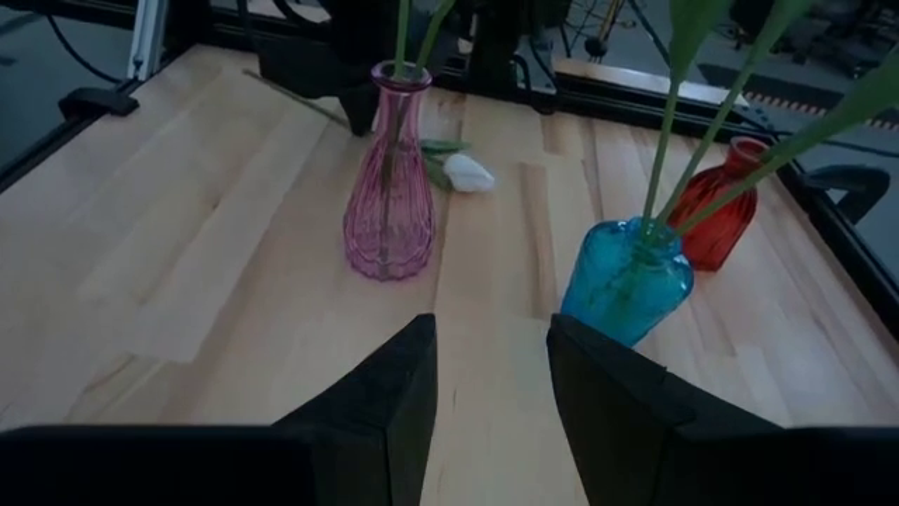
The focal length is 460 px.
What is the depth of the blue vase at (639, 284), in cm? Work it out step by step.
Real size ~ 6.4 cm
Edges: (579, 255), (678, 304)
Size in the image = sqrt((678 - 579)**2 + (304 - 255)**2) = 110 px
Depth = focal length * real size / size in the image = 460 * 6.4 / 110 = 26.8 cm
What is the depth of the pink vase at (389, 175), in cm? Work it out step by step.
Real size ~ 14.5 cm
Edges: (389, 62), (389, 279)
Size in the image = 279 - 62 = 217 px
Depth = focal length * real size / size in the image = 460 * 14.5 / 217 = 30.7 cm
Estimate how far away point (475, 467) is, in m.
0.250
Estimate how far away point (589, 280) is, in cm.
28.2
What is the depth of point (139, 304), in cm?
28.7
